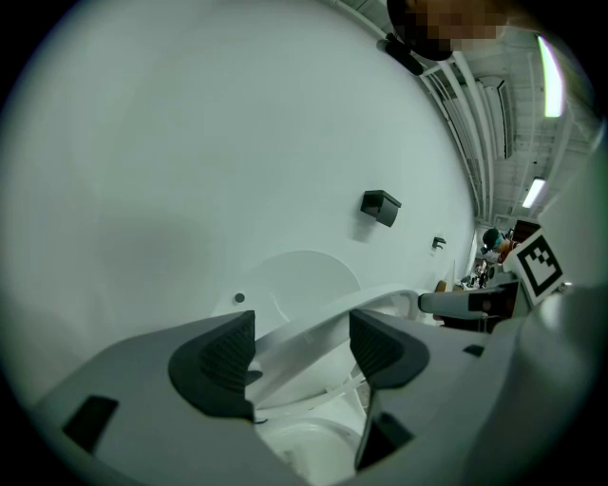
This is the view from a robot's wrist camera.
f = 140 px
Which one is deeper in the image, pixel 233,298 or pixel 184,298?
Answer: Looks like pixel 184,298.
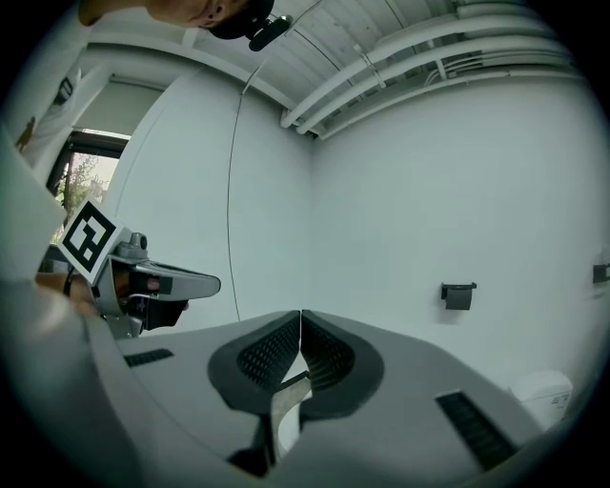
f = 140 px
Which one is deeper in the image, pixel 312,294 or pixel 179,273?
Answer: Looks like pixel 312,294.
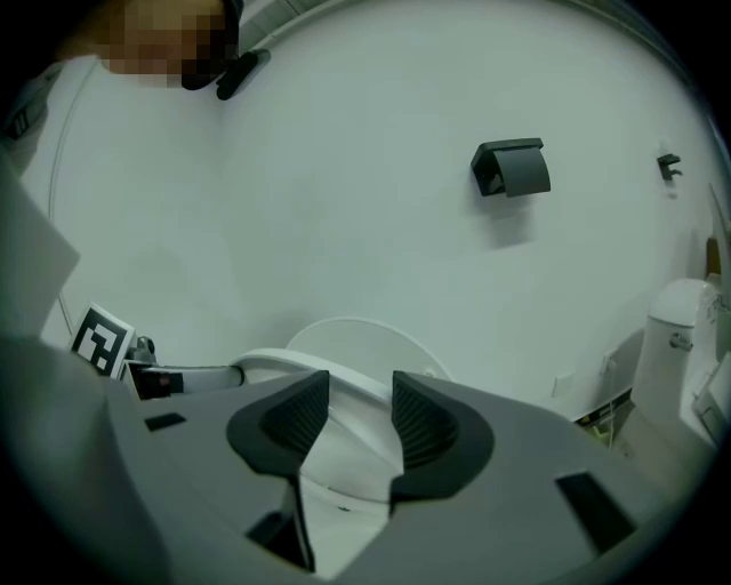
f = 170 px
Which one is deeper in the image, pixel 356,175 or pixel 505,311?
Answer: Looks like pixel 356,175.
